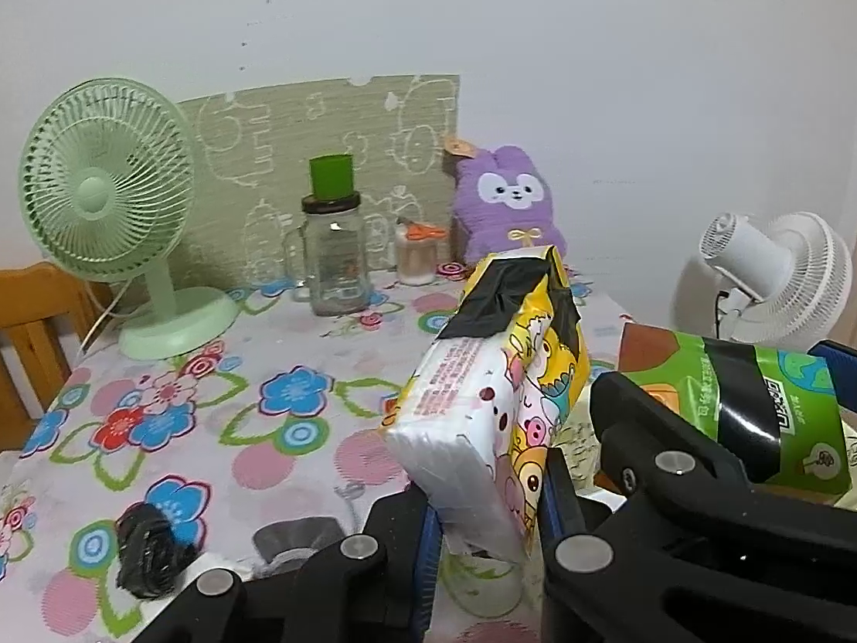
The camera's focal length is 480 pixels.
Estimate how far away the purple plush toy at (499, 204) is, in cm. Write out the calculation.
True size ≈ 13.3 cm
Edges: (452, 208), (551, 200)
Size in the image = √((551 - 452)² + (208 - 200)²) = 99 px
Distance from the camera = focal length × true size / size in the image = 480 × 13.3 / 99 = 64.5 cm
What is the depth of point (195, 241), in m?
0.586
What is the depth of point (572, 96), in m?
0.656
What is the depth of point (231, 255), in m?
0.615
